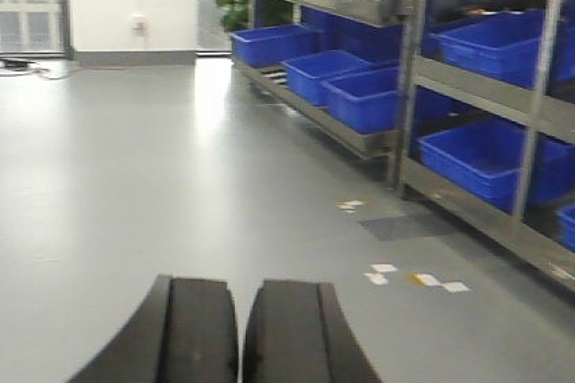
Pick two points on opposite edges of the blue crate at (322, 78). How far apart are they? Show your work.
Physical span ≈ 43.5 cm
Edges: (288, 87), (372, 67)
Apparent span = √((372 - 288)² + (87 - 67)²) = 86 px
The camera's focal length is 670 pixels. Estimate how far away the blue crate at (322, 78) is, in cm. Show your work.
Depth = focal length · physical span / apparent span = 670 · 43.5 / 86 = 338.9 cm
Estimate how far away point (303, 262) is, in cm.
207.6
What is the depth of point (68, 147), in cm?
308.1
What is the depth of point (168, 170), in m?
2.80
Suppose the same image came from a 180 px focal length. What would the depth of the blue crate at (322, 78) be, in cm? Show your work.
Depth = focal length · physical span / apparent span = 180 · 43.5 / 86 = 91.0 cm
